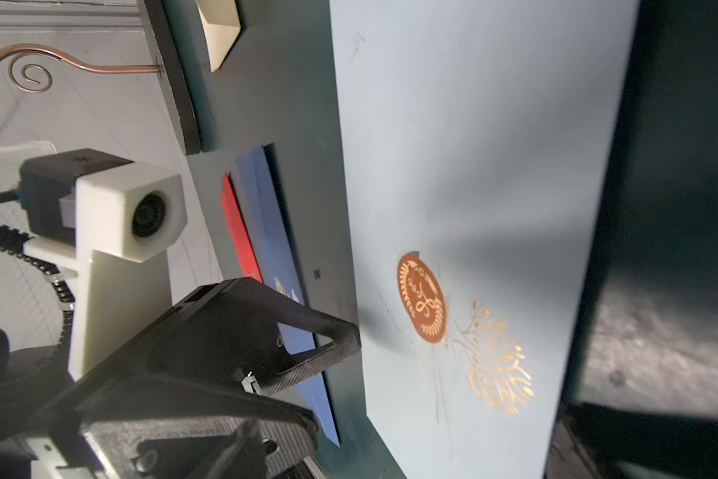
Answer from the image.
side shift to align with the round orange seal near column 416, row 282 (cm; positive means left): -0.6
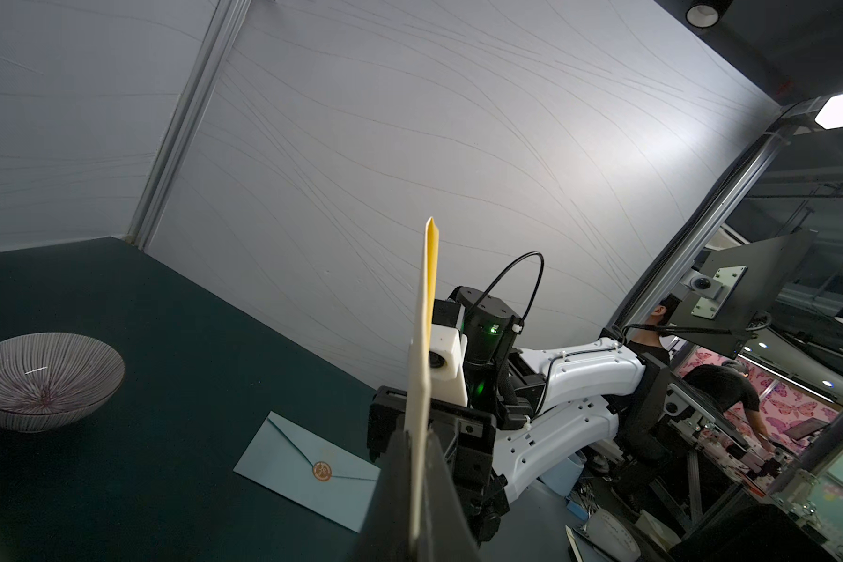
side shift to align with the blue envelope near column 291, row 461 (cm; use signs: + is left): 17.9
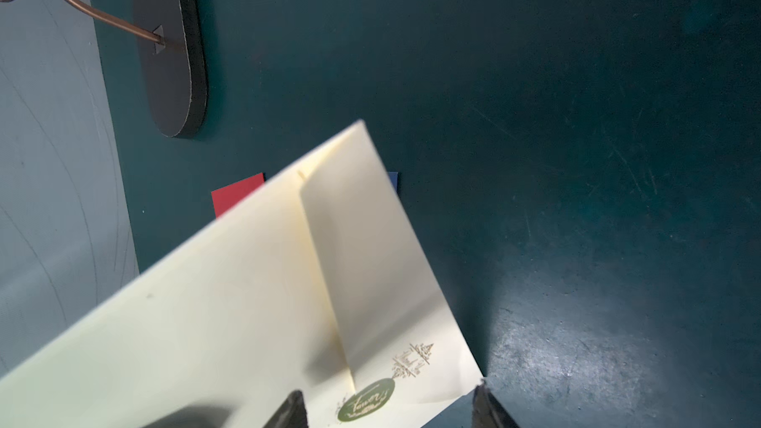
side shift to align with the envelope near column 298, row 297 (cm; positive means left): 2.5
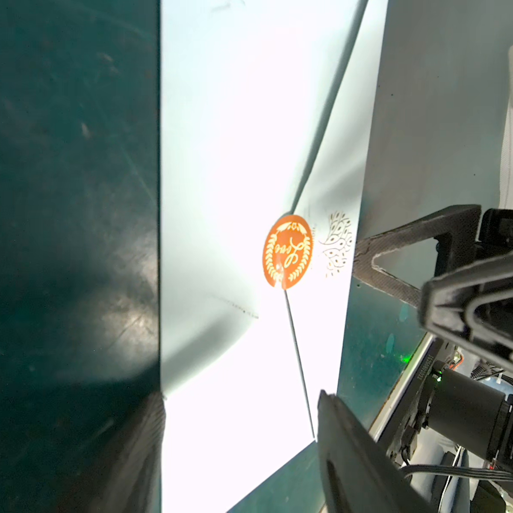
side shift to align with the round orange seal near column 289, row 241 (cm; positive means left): -2.0
